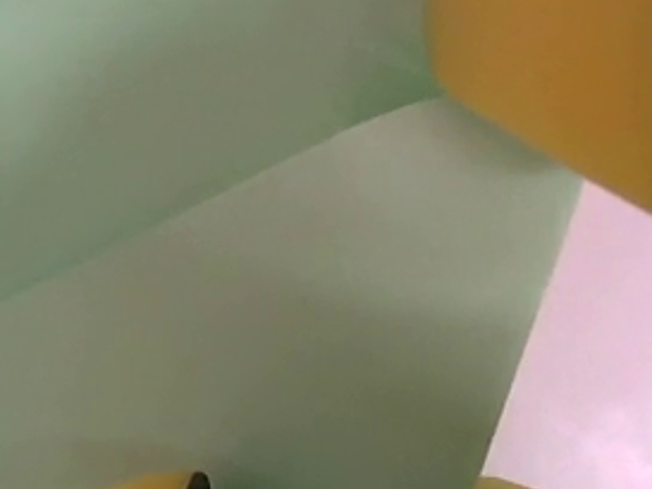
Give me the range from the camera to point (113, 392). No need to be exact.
4 in
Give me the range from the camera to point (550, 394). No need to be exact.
5 in
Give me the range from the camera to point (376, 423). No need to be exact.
5 in
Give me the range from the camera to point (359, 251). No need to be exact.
5 in
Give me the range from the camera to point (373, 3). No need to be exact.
5 in
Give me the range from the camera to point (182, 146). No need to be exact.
5 in
